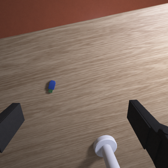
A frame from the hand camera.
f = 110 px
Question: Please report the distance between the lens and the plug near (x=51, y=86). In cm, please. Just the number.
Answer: 35

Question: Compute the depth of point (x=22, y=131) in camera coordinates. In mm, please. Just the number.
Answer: 391

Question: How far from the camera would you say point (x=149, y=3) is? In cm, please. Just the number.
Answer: 105

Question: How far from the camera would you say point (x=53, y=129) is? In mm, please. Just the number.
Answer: 406

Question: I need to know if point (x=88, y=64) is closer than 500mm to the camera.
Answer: Yep

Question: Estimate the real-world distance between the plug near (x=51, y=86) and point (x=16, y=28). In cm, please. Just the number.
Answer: 91

